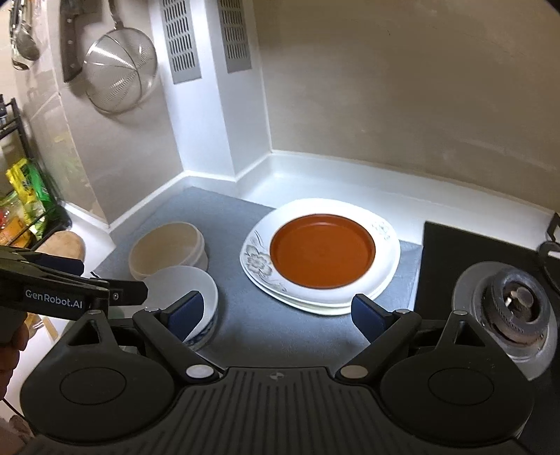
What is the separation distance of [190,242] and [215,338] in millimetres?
163

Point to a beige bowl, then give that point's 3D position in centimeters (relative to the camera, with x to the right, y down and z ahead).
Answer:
(165,249), at (-18.6, 2.4, 40.1)

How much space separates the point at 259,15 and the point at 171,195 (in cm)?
43.4

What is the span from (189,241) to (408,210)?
0.397 meters

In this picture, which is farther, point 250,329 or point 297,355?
point 250,329

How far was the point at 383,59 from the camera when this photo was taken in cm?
36.0

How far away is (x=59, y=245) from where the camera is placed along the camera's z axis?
0.458 meters

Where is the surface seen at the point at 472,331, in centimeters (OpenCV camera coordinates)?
(6.7, 3.4, 6.7)

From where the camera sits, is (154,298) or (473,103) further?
(473,103)

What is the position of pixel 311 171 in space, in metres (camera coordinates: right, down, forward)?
(0.073, -0.140, 0.566)

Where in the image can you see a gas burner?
[518,305]

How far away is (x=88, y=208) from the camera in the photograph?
0.436m

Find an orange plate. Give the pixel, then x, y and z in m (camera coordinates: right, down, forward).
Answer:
[322, 252], at (0.062, 0.026, 0.367)

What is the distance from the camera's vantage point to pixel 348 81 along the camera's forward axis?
0.419 metres

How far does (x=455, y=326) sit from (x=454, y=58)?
465 mm

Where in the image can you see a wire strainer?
(119, 74)

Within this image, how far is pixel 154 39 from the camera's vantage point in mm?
366

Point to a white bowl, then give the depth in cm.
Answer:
(186, 280), 30.2 cm

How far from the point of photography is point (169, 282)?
0.303 m

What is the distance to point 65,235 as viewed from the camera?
488 millimetres

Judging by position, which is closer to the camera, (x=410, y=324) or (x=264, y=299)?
(x=410, y=324)

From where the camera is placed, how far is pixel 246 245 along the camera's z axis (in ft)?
1.209
